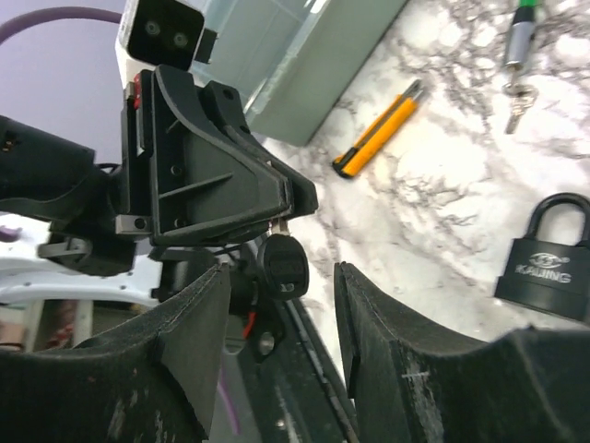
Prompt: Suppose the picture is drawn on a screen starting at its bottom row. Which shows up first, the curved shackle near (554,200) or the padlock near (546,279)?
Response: the padlock

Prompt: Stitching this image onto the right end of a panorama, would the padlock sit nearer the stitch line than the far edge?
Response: no

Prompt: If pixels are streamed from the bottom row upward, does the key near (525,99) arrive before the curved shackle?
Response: no

